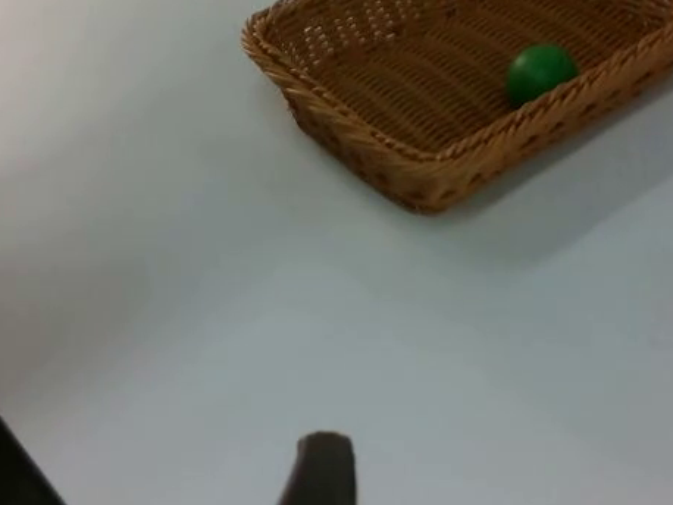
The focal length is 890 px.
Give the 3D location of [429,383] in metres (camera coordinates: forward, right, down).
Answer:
(0.463, 0.048, 0.068)

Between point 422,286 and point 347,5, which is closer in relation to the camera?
point 422,286

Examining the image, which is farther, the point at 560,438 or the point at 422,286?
the point at 422,286

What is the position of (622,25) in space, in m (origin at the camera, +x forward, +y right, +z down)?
(0.660, 0.205, -0.164)

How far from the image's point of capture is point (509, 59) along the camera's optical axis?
0.636 meters

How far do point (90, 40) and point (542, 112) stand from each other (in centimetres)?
35.1

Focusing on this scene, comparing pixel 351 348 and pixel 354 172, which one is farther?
pixel 354 172

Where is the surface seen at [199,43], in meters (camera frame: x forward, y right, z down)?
(0.666, -0.103, -0.157)

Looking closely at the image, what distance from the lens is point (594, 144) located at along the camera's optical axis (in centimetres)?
58.5

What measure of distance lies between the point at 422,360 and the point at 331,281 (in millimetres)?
73

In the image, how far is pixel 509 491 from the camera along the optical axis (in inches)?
16.66

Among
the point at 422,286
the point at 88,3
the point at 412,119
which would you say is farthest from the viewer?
the point at 88,3

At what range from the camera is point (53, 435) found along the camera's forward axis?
1.453 ft

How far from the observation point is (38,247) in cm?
52.9

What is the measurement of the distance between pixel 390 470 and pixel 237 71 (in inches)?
13.10

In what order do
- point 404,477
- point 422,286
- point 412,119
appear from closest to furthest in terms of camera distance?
point 404,477 < point 422,286 < point 412,119

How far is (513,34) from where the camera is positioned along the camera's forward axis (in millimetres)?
655

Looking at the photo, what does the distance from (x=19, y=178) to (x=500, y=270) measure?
307 mm

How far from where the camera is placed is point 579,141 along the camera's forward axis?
1.925 ft

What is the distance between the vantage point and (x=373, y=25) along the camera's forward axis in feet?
2.080

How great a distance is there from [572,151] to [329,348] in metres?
0.218

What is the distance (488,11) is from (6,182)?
367 millimetres

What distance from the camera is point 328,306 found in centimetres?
49.7
